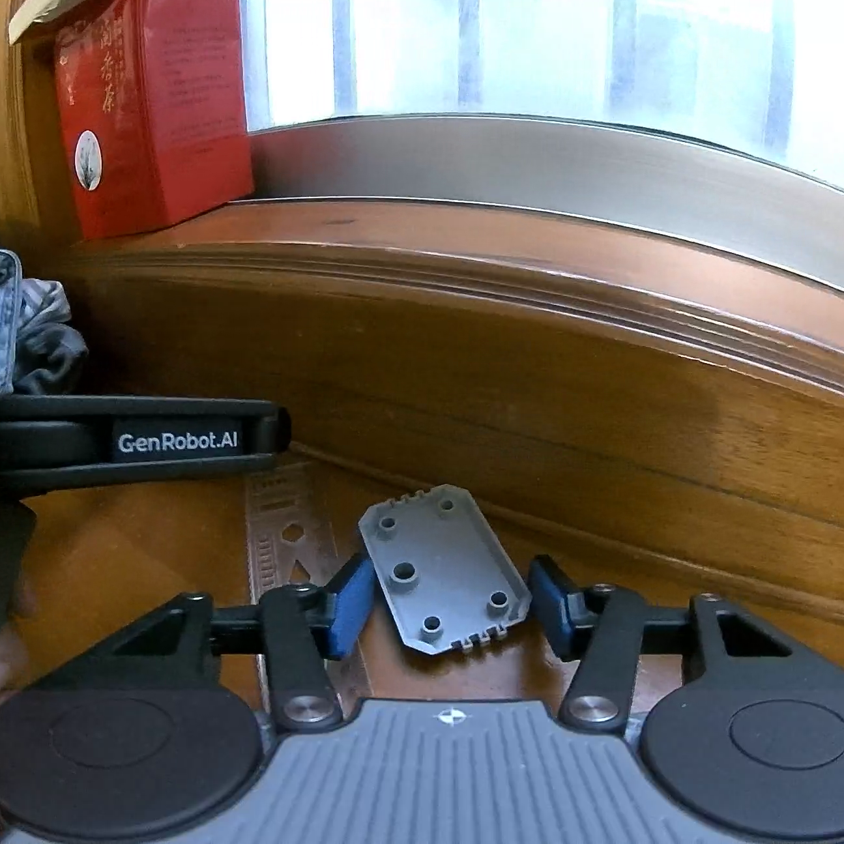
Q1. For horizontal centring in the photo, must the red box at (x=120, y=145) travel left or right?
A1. right

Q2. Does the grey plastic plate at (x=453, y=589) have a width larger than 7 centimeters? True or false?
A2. false

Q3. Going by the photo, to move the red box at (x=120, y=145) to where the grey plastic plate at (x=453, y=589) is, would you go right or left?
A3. right

